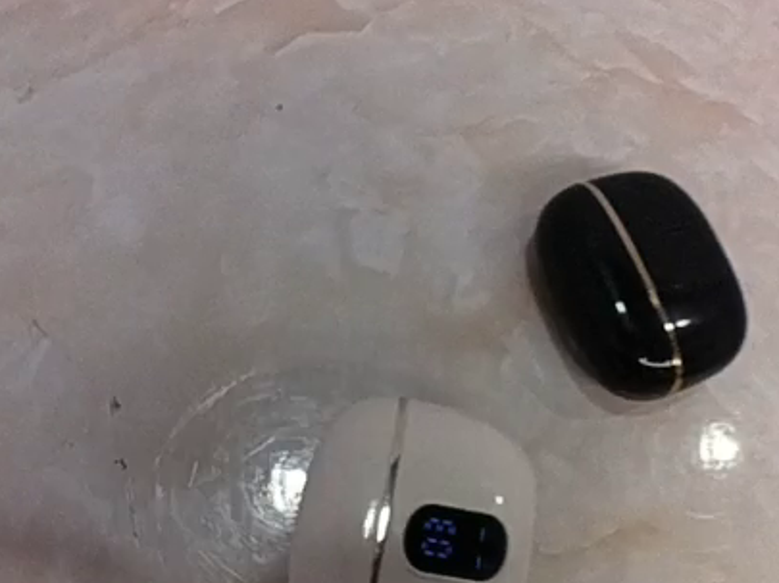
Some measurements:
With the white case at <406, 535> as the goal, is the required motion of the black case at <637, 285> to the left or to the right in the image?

Left

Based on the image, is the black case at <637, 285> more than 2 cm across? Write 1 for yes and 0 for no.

1

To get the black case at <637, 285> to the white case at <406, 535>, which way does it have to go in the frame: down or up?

Down

